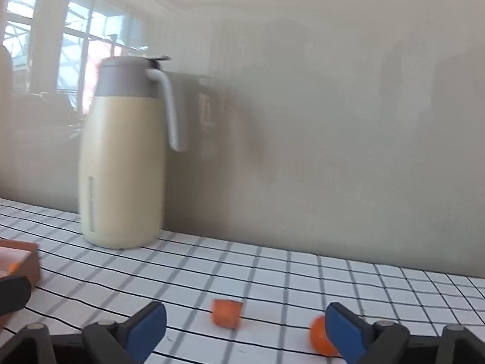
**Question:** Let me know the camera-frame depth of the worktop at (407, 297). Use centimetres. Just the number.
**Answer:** 41.6

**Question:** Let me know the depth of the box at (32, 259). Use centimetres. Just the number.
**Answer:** 31.2

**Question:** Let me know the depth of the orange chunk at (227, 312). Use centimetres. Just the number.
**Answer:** 31.1

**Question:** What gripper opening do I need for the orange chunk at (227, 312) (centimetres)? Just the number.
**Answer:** 3.1

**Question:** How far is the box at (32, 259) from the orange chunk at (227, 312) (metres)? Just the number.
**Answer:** 0.232

